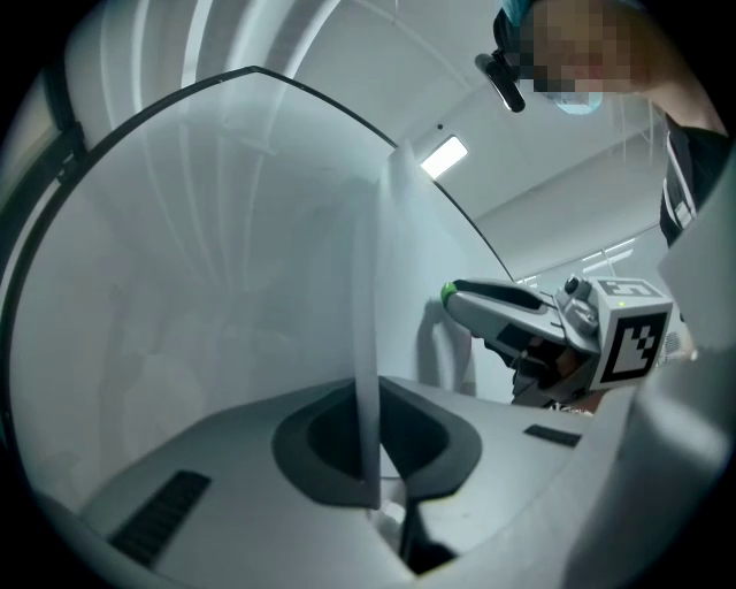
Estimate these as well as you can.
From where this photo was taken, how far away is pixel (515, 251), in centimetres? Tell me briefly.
The depth of pixel (515, 251) is 216.1 centimetres.

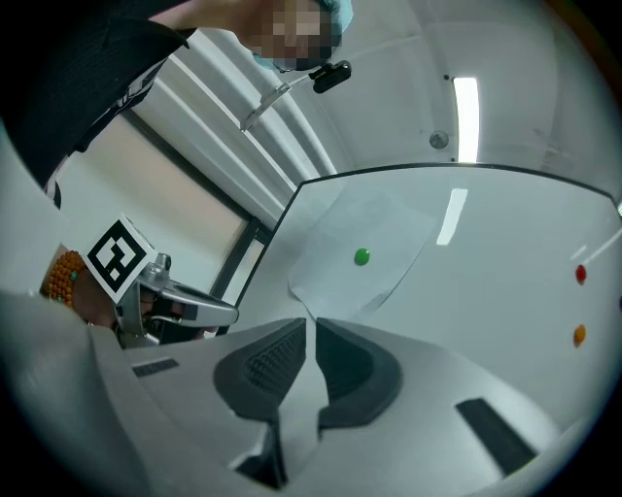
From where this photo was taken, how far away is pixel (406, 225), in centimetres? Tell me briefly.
The depth of pixel (406, 225) is 26.5 centimetres.

